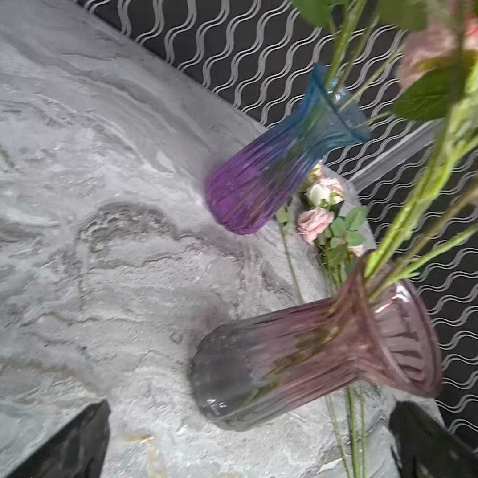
Looking down the gripper's axis, the fingertips are behind the pink vase at (x=271, y=361) by 0.121 m.
Distance from the claw tips to the purple vase at (x=259, y=179) is estimated at 0.336 m.
